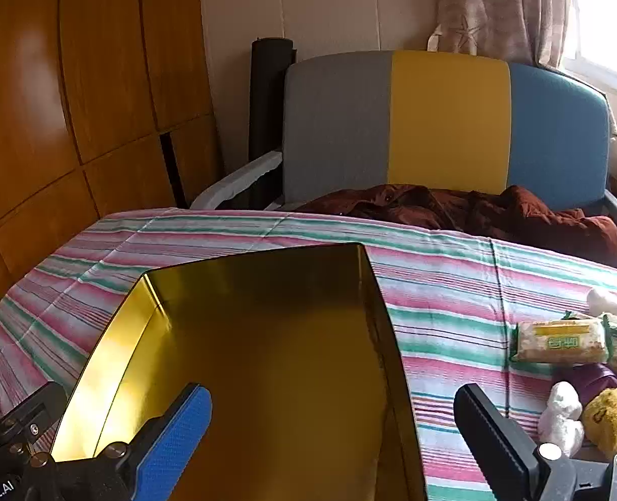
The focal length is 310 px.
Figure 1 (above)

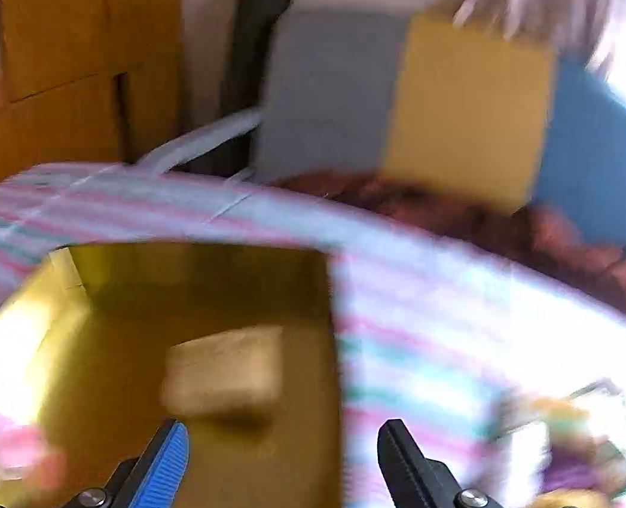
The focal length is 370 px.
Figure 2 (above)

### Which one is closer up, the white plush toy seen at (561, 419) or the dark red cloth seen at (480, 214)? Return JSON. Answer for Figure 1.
{"result": "white plush toy"}

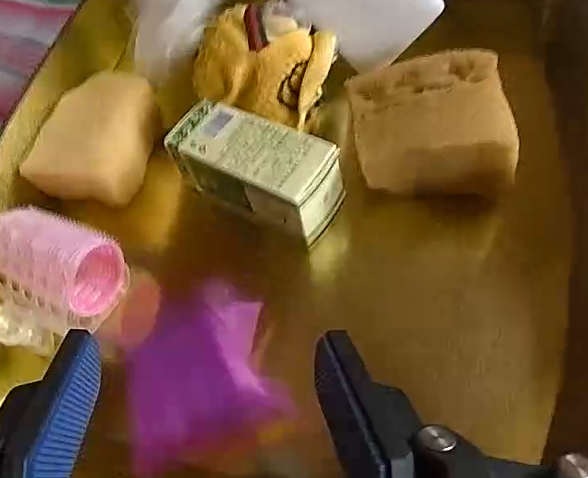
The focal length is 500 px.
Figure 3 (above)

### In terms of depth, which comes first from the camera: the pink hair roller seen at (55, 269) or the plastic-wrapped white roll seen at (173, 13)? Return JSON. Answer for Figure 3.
{"result": "pink hair roller"}

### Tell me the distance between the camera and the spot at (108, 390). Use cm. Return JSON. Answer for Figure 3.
{"result_cm": 19.5}

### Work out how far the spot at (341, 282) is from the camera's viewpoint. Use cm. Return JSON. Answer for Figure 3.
{"result_cm": 20.1}

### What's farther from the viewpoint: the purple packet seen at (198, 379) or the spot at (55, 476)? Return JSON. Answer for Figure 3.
{"result": "purple packet seen at (198, 379)"}

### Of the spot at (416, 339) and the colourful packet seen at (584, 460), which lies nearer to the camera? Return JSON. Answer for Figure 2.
{"result": "colourful packet seen at (584, 460)"}

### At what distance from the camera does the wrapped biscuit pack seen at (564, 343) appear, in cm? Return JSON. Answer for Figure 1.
{"result_cm": 20.1}

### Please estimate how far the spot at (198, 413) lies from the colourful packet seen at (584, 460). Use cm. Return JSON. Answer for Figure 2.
{"result_cm": 29.2}

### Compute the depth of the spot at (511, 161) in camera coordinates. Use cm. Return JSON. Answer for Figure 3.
{"result_cm": 17.5}

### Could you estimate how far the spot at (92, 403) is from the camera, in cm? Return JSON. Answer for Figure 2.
{"result_cm": 21.9}

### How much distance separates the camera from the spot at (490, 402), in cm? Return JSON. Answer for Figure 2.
{"result_cm": 25.7}

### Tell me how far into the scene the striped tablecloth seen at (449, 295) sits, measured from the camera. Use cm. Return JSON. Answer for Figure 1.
{"result_cm": 32.5}

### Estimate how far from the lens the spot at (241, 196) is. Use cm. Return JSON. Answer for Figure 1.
{"result_cm": 94.0}

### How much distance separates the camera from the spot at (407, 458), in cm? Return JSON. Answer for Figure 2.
{"result_cm": 8.4}

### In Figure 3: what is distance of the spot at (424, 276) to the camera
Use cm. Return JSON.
{"result_cm": 19.6}

